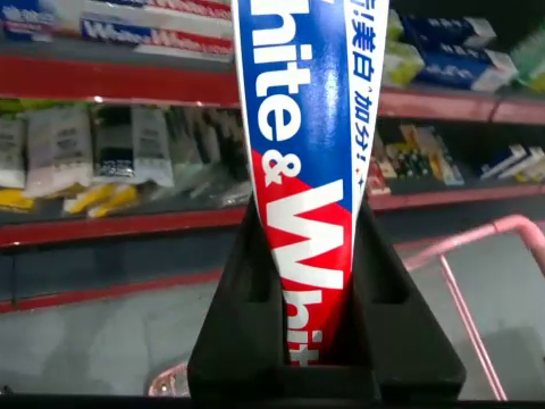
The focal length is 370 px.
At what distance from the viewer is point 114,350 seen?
3.548 ft

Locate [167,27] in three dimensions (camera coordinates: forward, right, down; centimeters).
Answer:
(39.4, -11.3, -18.6)

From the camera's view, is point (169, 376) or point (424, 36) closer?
point (424, 36)

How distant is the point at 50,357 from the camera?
101.9 cm

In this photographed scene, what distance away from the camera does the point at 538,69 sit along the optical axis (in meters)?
0.71

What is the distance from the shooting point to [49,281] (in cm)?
98.9

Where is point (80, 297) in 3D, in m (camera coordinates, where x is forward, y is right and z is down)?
(1.030, -0.537, 0.257)

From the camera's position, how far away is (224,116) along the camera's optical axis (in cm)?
88.6

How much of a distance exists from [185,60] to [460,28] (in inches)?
18.71

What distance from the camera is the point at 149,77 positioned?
41.1 centimetres

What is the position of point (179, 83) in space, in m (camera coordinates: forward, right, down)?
(0.430, -0.109, -0.139)

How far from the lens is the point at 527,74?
0.71m

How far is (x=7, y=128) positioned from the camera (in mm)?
705

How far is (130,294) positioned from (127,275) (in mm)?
121

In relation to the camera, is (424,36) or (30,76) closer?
(30,76)

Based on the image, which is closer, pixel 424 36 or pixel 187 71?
pixel 187 71

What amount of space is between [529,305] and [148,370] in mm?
1679

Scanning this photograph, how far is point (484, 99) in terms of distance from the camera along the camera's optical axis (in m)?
0.68

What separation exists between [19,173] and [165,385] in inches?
26.07

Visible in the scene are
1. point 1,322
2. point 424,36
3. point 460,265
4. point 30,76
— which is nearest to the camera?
point 30,76

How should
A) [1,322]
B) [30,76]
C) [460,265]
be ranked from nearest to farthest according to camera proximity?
[30,76] → [1,322] → [460,265]

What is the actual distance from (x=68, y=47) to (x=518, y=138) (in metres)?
1.37

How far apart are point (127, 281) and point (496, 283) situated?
157.7 cm
